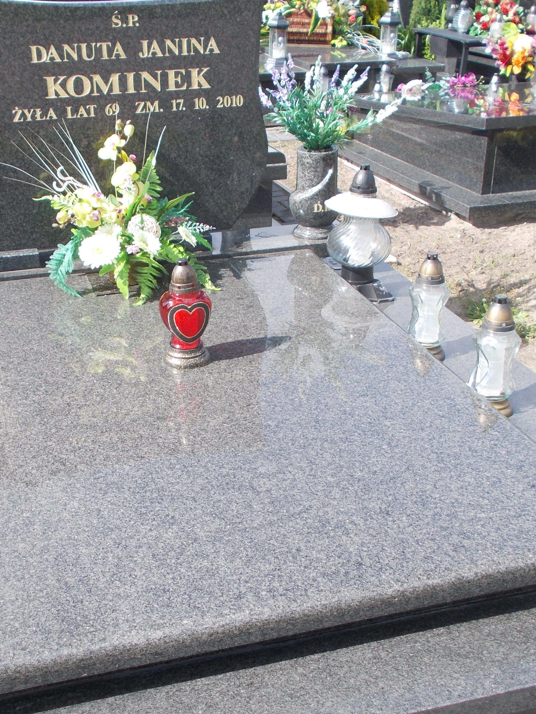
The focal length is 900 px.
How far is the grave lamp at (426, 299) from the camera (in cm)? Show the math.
Edges: (434, 251), (430, 354)
Real span ≈ 28.0 cm
Apparent span = sqrt((434 - 430)^2 + (354 - 251)^2) = 103 px
Depth = focal length * real span / apparent span = 900 * 28.0 / 103 = 244.7 cm
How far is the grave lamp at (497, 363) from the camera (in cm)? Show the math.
Edges: (503, 294), (492, 405)
Real span ≈ 25.9 cm
Apparent span = sqrt((503 - 492)^2 + (405 - 294)^2) = 112 px
Depth = focal length * real span / apparent span = 900 * 25.9 / 112 = 208.1 cm
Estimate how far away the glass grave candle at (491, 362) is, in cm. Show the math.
Edges: (505, 294), (493, 406)
Real span ≈ 26.1 cm
Apparent span = sqrt((505 - 493)^2 + (406 - 294)^2) = 113 px
Depth = focal length * real span / apparent span = 900 * 26.1 / 113 = 207.9 cm
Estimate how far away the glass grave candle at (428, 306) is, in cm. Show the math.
Edges: (436, 252), (428, 351)
Real span ≈ 27.0 cm
Apparent span = sqrt((436 - 428)^2 + (351 - 252)^2) = 99 px
Depth = focal length * real span / apparent span = 900 * 27.0 / 99 = 245.5 cm
